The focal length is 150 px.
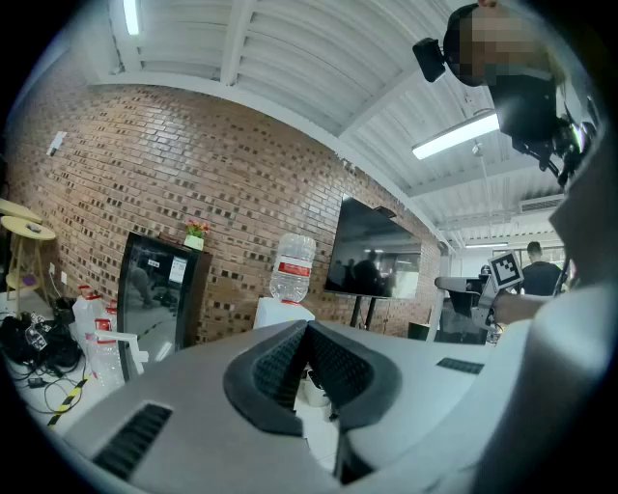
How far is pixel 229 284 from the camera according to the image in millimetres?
1030

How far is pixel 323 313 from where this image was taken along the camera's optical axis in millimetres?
1411

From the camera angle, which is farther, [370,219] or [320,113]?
[320,113]

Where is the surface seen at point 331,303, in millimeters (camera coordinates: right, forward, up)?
(220, 1470, -613)

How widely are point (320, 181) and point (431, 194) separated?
2.440 meters

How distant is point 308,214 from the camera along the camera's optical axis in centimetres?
139.7

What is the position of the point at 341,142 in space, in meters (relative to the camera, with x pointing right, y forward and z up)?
(0.412, 1.713, 1.399)

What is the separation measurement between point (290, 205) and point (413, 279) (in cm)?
165.1

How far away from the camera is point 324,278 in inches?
56.89

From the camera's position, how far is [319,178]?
148.7 centimetres

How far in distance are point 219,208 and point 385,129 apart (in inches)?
89.22

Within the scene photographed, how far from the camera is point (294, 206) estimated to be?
1.328m

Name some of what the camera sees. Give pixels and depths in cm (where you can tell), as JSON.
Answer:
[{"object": "fridge", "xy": [154, 290]}, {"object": "dispenser", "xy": [279, 312], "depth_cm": 78.4}, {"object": "TV", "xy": [371, 260], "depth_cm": 117.7}]

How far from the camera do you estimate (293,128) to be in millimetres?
1372

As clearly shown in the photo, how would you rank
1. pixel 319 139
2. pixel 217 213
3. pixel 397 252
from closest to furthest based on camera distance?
pixel 217 213 < pixel 397 252 < pixel 319 139

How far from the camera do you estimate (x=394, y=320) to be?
2087 millimetres

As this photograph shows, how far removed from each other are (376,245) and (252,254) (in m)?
1.049

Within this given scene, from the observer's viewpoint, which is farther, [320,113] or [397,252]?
[320,113]
